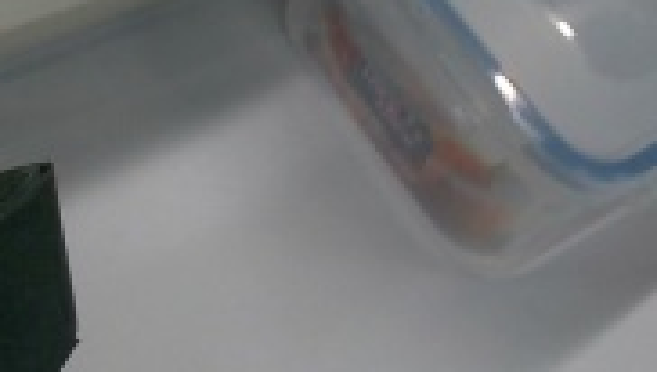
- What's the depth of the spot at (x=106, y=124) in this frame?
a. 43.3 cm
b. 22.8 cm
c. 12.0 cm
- b.
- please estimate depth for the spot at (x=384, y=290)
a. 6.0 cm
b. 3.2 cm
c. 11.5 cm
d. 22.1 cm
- d.
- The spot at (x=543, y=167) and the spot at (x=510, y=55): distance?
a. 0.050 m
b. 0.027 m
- b.
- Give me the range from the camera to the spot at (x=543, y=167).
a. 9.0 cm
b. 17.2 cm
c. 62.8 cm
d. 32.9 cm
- b.
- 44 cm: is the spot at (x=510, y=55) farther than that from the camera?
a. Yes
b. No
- b.
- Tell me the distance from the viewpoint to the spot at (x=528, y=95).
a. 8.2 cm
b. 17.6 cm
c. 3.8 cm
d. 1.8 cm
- b.
